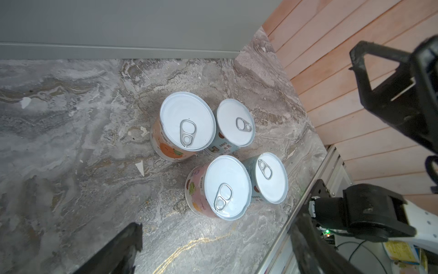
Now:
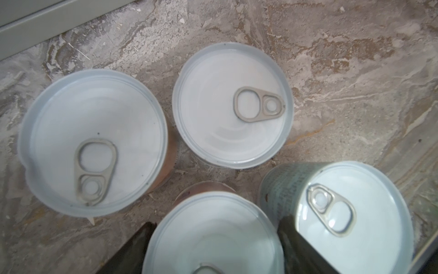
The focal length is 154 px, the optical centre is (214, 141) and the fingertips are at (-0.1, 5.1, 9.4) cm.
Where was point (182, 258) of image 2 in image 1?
[215, 178]
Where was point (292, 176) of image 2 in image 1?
[250, 160]
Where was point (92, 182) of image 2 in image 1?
[187, 137]
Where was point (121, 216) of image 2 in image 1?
[161, 173]
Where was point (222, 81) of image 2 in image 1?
[232, 112]
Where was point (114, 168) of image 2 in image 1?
[195, 134]
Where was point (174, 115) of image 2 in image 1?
[217, 119]
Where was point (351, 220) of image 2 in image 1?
[271, 174]
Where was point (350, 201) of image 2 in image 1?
[271, 168]
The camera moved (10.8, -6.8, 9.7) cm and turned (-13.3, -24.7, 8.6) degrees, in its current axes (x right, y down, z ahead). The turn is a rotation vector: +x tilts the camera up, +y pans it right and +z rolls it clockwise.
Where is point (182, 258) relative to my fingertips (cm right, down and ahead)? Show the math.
Match in image 1: (215, 178)
Lens distortion: small
Corrected for the turn = (215, 178) rotated by (13.3, 24.7, -8.6) degrees = (288, 137)
Parallax in y = 137 − 258 = -121 px
Pixels from centre = 137 − 141 = -4 px
Depth = (focal length × move down − pixels from centre × move ahead) / parallax = (154 × (-6.8) − (-4) × 9.7) / (-121) = (-1047.2 − (-38.8)) / (-121) = -1008.4 / (-121) = 8.3 cm
Right of the camera ≈ -1.8 cm
Down from the camera ≈ 6.0 cm
Offset = (right, down, depth) − fingertips = (-1.8, 6.0, 8.3) − (-0.1, 5.1, 9.4) = (-1.7, 0.9, -1.1) cm
Would the fingertips close on that exact spot? yes
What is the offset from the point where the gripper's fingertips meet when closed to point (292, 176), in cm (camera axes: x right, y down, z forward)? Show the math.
Match in image 1: (250, 160)
Lens distortion: small
Corrected for the turn = (250, 160) rotated by (13.3, 24.7, -8.6) degrees = (334, 111)
Parallax in y = 111 − 176 = -65 px
Pixels from centre = 111 − 141 = -30 px
Depth = (focal length × move down − pixels from centre × move ahead) / parallax = (154 × (-6.8) − (-30) × 9.7) / (-65) = (-1047.2 − (-291)) / (-65) = -756.2 / (-65) = 11.6 cm
Right of the camera ≈ 5.9 cm
Down from the camera ≈ 2.5 cm
Offset = (right, down, depth) − fingertips = (5.9, 2.5, 11.6) − (-0.1, 5.1, 9.4) = (6.0, -2.6, 2.2) cm
Would the fingertips close on that exact spot? no
